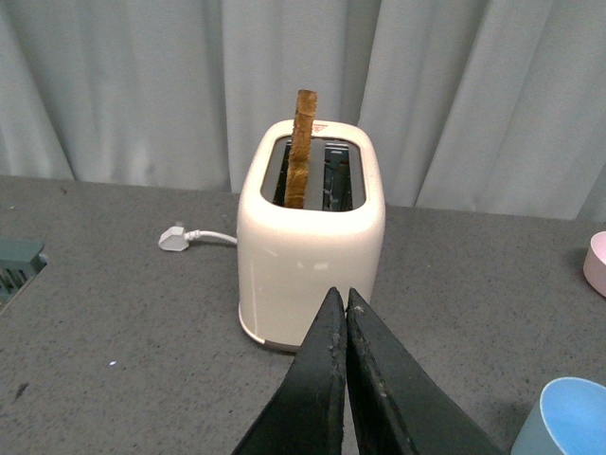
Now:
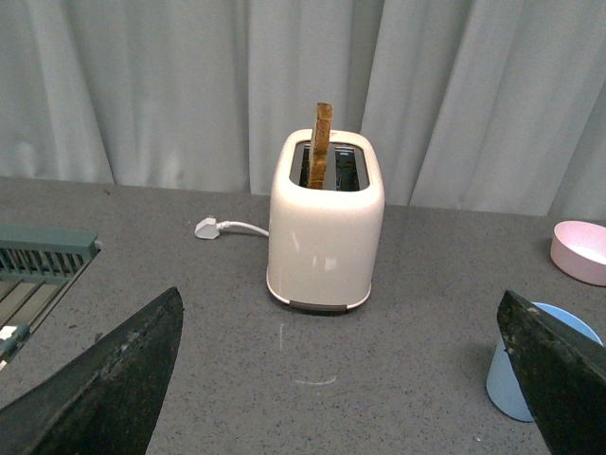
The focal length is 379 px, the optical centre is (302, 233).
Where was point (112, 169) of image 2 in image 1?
[71, 162]
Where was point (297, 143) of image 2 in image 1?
[277, 140]
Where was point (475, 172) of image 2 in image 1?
[494, 169]
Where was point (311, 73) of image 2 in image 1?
[298, 49]
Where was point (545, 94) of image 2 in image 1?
[587, 76]
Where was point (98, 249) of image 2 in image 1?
[44, 263]
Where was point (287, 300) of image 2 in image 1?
[262, 340]
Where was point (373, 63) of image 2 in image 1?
[375, 36]
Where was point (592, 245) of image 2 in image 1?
out of view
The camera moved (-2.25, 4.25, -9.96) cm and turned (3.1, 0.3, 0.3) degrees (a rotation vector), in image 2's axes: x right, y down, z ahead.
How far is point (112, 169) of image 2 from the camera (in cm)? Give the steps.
Same point in image 1: (71, 162)
Lens distortion: small
With the camera's turn undone = (71, 162) rotated by (-3.1, -0.3, -0.3) degrees = (70, 184)
Parallax in x = 70 - 112 = -42 px
Pixels from centre = 70 - 302 = -232 px
Depth = (focal length · move right - pixels from centre · move ahead) / parallax = (379 · (-2.25) - (-232) · (-9.96)) / (-42) = (-852.75 - 2310.72) / (-42) = -3163.47 / (-42) = 75.3 cm
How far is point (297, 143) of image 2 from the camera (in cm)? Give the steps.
Same point in image 1: (277, 140)
Lens distortion: small
With the camera's turn undone = (277, 140) rotated by (-3.1, -0.3, -0.3) degrees = (275, 162)
Parallax in x = 275 - 297 = -22 px
Pixels from centre = 275 - 302 = -27 px
Depth = (focal length · move right - pixels from centre · move ahead) / parallax = (379 · (-2.25) - (-27) · (-9.96)) / (-22) = (-852.75 - 268.92) / (-22) = -1121.67 / (-22) = 51.0 cm
